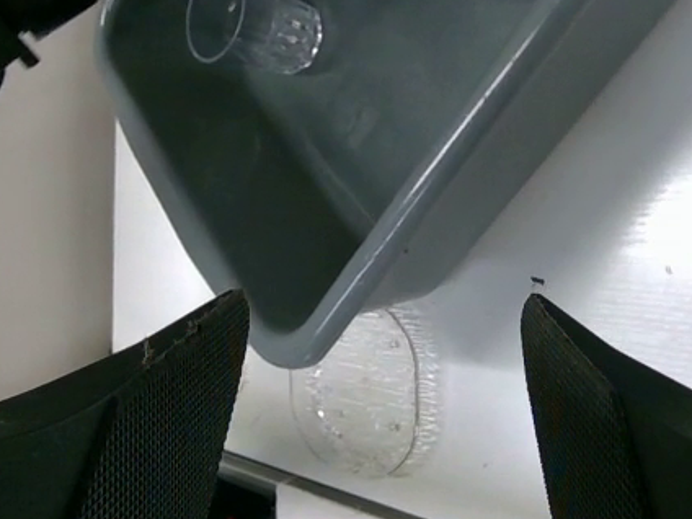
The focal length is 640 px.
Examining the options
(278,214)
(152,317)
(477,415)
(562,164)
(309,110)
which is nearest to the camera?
(562,164)

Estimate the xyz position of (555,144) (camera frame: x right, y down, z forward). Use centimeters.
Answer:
(13.4, -7.4, 39.6)

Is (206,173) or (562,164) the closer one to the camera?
(562,164)

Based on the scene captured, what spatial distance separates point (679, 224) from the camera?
14.04 inches

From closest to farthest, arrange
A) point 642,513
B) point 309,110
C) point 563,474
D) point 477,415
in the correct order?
point 642,513 < point 563,474 < point 477,415 < point 309,110

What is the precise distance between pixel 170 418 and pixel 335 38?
49.5 cm

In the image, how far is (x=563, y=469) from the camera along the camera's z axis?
10.6 cm

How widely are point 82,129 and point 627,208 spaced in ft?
2.41

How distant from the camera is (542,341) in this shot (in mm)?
121

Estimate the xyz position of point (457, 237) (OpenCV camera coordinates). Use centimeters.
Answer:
(7.1, -1.4, 40.4)

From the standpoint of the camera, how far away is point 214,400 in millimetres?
128

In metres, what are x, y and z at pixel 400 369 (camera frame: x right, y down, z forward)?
(0.044, 0.086, 0.509)

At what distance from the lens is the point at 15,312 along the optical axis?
0.83 meters

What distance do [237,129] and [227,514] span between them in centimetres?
38.0

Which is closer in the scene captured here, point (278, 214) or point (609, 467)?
point (609, 467)

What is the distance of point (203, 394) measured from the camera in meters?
0.12

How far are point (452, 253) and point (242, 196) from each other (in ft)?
0.55

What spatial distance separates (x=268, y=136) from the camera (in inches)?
22.75

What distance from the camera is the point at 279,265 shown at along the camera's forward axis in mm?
450

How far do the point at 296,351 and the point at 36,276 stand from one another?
590 millimetres

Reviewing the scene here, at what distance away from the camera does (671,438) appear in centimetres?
6.6

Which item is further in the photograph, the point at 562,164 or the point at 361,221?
the point at 361,221

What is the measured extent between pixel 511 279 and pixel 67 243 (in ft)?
2.11
